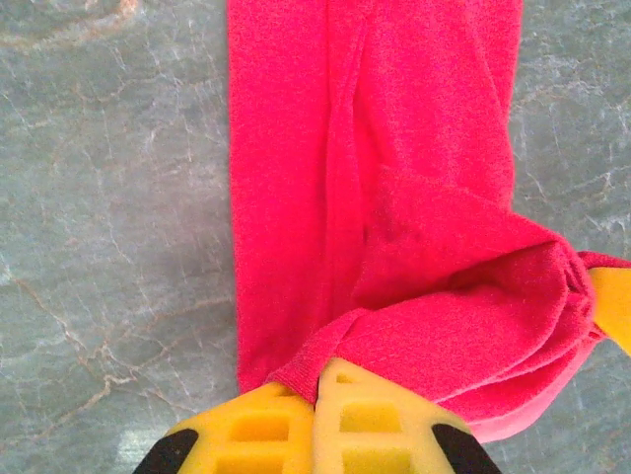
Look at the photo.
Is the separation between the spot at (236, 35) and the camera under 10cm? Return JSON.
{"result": false}
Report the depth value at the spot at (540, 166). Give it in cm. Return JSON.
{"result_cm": 23.7}
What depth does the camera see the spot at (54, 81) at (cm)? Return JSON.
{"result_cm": 17.5}
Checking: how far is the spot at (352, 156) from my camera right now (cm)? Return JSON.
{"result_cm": 19.4}
